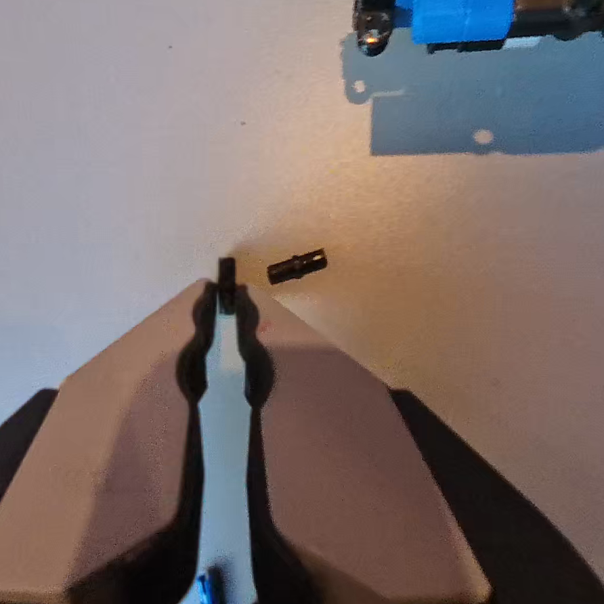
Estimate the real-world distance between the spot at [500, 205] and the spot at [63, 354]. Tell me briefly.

About 0.129 meters.

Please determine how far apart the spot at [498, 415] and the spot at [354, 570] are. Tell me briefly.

About 0.100 meters apart.

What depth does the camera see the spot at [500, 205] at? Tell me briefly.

Somewhere near 0.154 meters.

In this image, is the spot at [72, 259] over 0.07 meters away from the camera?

yes

